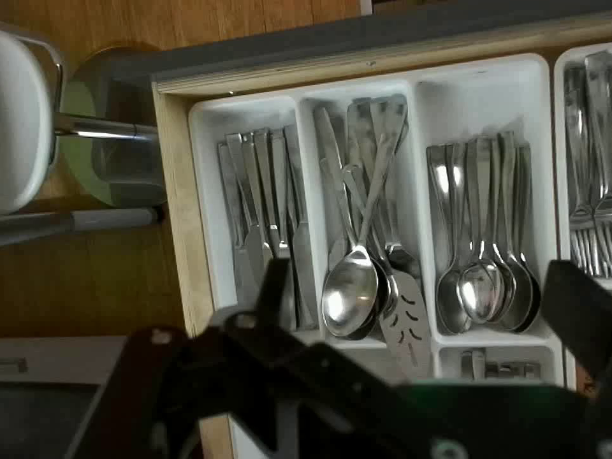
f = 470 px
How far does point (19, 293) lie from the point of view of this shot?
177.9 cm

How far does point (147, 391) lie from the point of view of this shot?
9.3 cm

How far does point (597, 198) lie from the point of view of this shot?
43.7 cm

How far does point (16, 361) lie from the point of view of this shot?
137.0 cm

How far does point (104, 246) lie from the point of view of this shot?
164.4 cm

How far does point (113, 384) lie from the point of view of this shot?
9.6 cm

